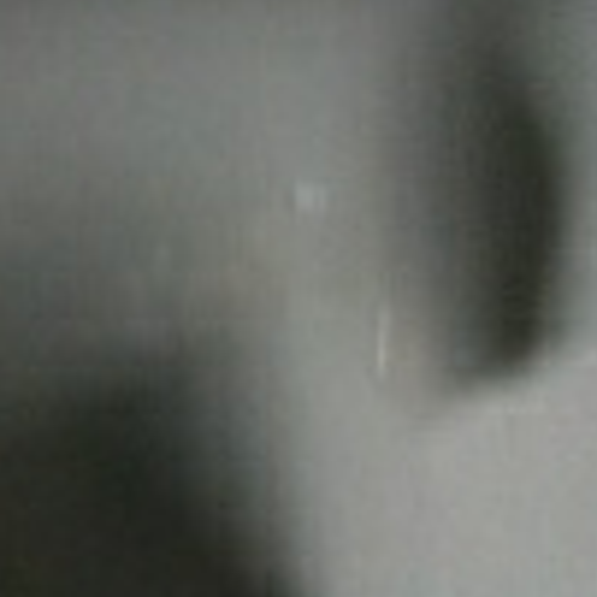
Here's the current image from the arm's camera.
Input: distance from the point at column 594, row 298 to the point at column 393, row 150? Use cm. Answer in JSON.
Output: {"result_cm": 2.7}
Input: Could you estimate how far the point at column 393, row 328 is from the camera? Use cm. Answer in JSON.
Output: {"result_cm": 10.6}
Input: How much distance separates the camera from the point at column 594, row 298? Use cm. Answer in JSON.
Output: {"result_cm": 11.1}
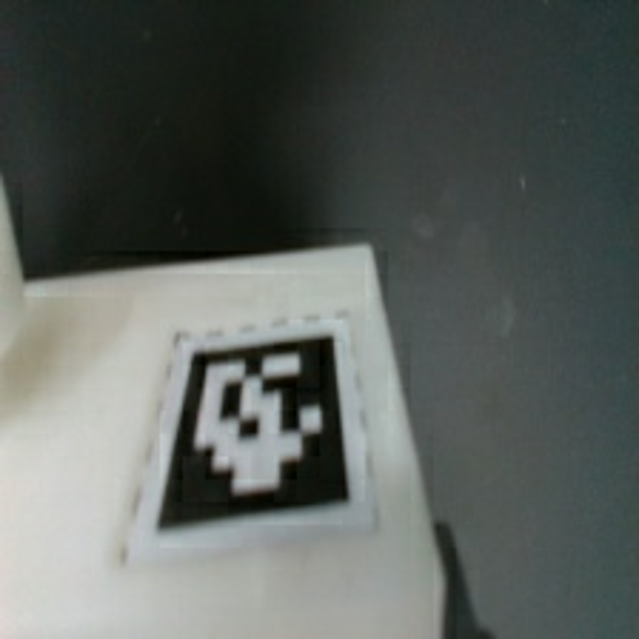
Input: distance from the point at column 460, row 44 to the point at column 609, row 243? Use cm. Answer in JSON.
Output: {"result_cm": 6.1}
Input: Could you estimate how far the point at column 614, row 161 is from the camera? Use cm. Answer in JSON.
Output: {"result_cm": 13.1}
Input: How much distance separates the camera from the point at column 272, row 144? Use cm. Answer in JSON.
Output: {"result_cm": 12.3}
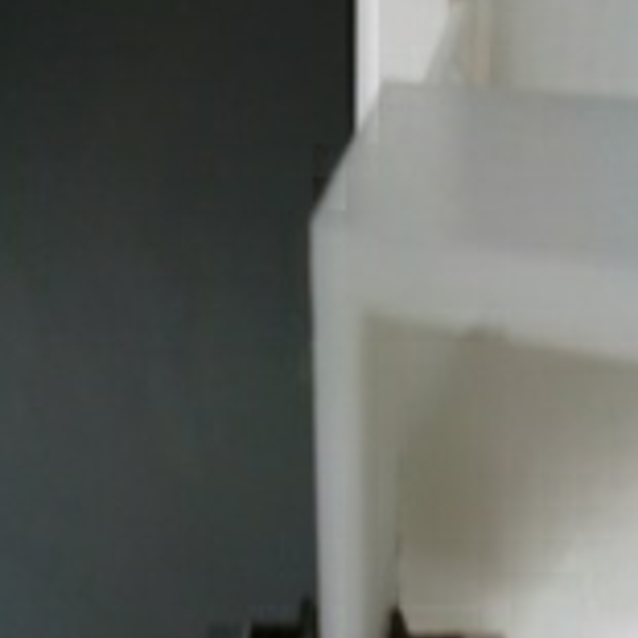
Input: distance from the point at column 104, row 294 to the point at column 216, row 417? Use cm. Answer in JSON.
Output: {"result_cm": 4.7}
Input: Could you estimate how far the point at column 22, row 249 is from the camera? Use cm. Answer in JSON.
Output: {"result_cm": 23.9}
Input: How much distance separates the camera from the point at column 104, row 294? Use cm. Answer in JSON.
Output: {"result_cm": 23.1}
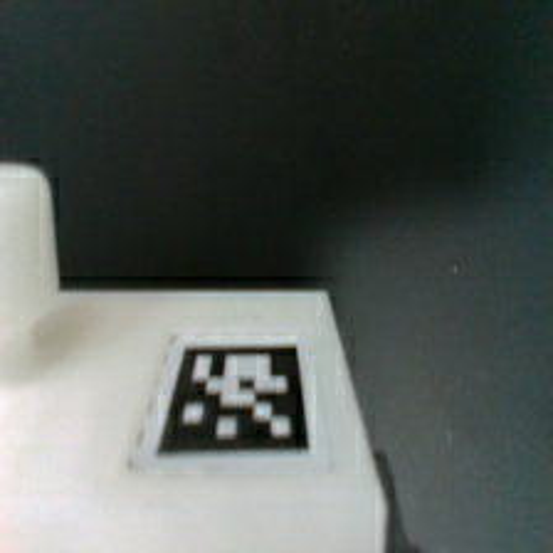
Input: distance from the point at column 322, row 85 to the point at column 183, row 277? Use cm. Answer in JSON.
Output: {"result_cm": 4.3}
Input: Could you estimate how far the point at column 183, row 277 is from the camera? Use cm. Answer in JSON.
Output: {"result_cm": 9.8}
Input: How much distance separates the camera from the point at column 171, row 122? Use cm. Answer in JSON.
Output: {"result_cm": 9.1}
